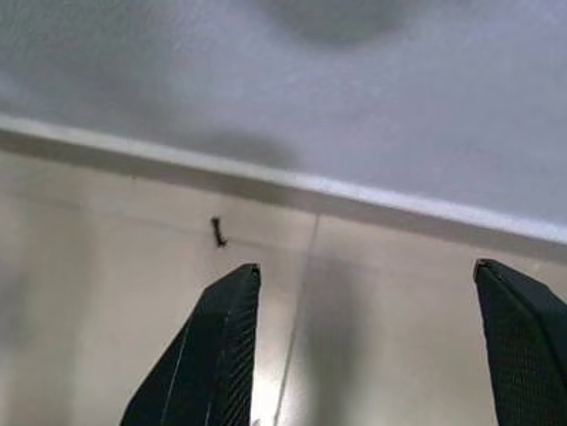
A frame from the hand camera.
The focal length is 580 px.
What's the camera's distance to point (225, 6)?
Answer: It's 0.351 m away.
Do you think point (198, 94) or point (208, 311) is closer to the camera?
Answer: Point (208, 311) is the nearer one.
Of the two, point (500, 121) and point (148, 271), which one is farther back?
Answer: Point (148, 271) sits farther back.
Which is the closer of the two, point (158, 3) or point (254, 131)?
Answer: Should be point (158, 3).
